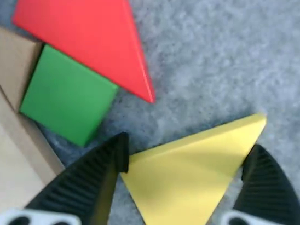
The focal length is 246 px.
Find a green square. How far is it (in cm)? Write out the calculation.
Location: (69, 94)
Edge pixels: (31, 77), (102, 118)
Size in pixels = sqrt((102 - 31)^2 + (118 - 77)^2) = 82 px
Actual size ≈ 3.5 cm
Depth = focal length * actual size / size in pixels = 246 * 3.5 / 82 = 10.5 cm
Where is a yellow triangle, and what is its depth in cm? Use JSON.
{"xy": [189, 182], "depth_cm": 11.2}
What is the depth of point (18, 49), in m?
0.10
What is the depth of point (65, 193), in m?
0.08
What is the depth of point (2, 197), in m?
0.14
